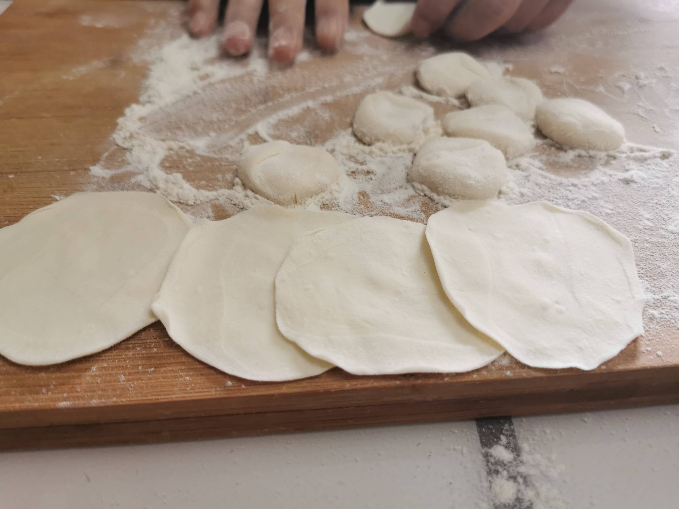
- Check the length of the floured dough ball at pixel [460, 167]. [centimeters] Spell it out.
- Four centimetres
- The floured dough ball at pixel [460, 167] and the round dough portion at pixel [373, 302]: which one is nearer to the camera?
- The round dough portion
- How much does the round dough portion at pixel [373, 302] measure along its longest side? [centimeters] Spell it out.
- Nine centimetres
